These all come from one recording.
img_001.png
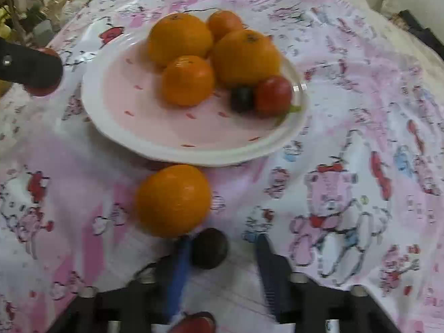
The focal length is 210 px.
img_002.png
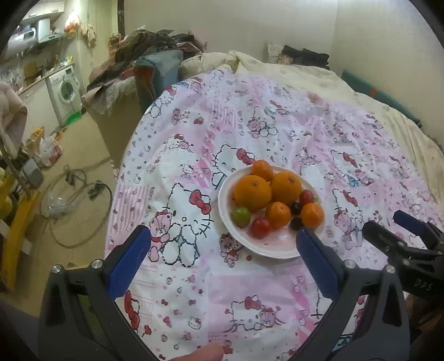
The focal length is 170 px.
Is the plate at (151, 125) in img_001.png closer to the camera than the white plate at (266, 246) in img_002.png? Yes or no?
yes
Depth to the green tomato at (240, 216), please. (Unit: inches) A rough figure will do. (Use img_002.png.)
around 10 in
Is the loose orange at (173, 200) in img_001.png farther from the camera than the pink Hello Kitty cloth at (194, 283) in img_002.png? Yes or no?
no
